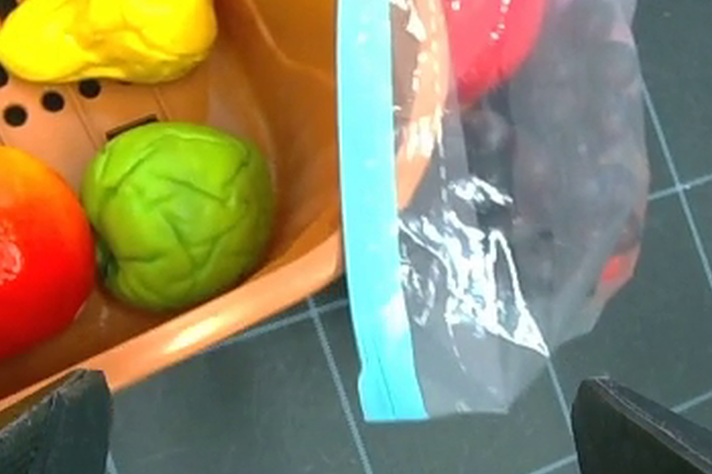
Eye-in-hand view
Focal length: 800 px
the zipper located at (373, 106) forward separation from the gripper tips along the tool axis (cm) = 7.8
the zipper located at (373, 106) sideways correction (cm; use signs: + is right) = 0.7
